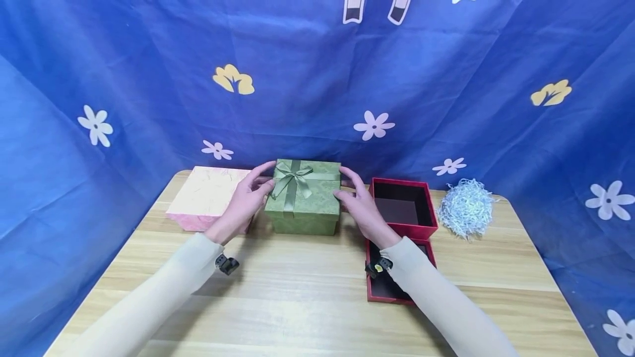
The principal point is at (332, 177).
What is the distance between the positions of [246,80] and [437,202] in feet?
2.024

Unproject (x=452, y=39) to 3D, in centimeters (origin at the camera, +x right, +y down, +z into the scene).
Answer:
(18.8, -24.1, 36.8)

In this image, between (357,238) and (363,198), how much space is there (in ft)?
0.590

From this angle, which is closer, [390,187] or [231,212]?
[231,212]

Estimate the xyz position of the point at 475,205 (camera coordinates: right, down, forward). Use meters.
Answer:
(0.360, 0.076, 0.587)

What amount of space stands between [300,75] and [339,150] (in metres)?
0.219

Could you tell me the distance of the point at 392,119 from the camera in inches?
19.36

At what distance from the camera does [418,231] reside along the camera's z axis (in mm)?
540

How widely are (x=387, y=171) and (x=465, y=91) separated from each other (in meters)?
0.279

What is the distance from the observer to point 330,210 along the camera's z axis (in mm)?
471

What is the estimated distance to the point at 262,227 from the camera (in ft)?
1.910

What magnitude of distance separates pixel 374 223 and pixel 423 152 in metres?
0.286

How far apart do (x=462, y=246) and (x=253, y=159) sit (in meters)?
0.605

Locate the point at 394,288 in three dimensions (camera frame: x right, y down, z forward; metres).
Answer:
(0.134, 0.266, 0.505)

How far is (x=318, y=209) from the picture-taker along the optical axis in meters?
0.470

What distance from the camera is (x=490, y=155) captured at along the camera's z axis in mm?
606

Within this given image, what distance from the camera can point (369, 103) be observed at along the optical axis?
47.3 cm

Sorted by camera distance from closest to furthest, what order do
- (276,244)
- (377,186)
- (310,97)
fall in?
(310,97) → (276,244) → (377,186)

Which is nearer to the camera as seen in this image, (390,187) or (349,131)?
(349,131)

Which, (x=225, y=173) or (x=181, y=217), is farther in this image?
(x=225, y=173)

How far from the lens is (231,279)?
500 millimetres

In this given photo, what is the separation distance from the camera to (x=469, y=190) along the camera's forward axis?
60.9 centimetres

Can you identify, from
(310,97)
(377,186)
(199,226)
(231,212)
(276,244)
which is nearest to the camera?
(231,212)
